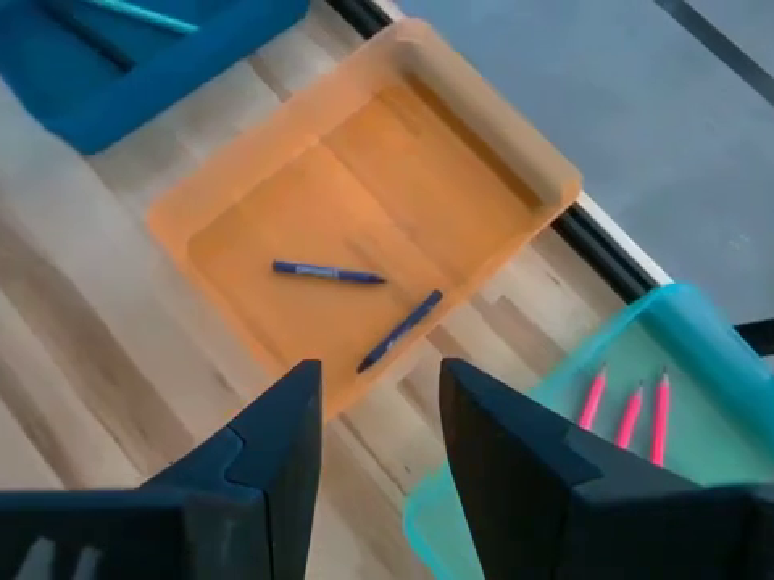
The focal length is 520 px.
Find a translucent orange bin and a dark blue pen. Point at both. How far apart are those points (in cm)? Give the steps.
Translucent orange bin: pixel (397, 179), depth ≈ 43.2 cm
Dark blue pen: pixel (379, 353), depth ≈ 39.3 cm
Gap in the image plane ≈ 14.0 cm
Depth gap = 43.2 - 39.3 = 3.9 cm
Total distance = √(gap in the image plane² + depth gap²) = √(14.0² + 3.9²) = 14.5 cm
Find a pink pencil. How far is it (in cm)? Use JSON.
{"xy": [626, 427], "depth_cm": 38.9}
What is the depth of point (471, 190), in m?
0.432
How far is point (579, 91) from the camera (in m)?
1.468
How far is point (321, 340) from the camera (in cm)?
39.7
